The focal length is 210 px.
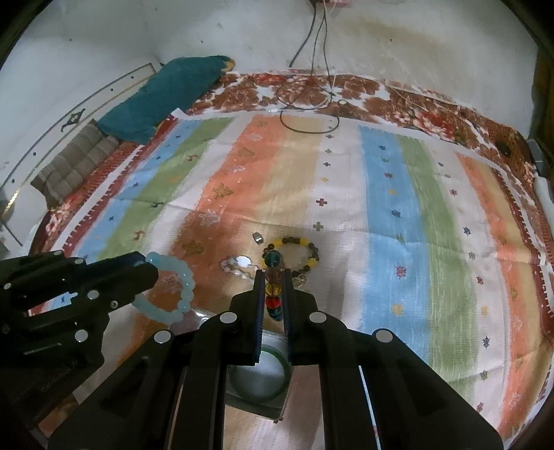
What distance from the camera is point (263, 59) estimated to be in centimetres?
75.2

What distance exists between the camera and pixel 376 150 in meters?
0.47

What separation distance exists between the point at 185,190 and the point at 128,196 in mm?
173

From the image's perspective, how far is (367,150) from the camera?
0.46 metres

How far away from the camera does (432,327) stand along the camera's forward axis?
0.714 feet

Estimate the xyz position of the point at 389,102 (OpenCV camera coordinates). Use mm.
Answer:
(419, -460, 607)

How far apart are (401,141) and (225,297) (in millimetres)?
584

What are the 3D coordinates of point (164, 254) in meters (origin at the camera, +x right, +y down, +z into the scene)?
(-0.186, 0.046, 0.322)

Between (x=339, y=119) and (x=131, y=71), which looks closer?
(x=339, y=119)

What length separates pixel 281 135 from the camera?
1.691 feet

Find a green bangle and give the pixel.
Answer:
(277,387)

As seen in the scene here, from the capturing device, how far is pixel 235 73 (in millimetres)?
803

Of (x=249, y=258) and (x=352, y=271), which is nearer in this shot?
(x=352, y=271)

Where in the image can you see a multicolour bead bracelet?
(273, 287)

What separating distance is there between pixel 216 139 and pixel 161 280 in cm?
40.6

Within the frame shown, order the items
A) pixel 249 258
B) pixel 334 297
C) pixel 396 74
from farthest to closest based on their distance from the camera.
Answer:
1. pixel 396 74
2. pixel 249 258
3. pixel 334 297

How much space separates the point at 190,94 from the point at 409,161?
0.81 meters

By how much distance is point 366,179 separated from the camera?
40.1 centimetres

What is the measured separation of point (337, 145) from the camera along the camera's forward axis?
0.48m
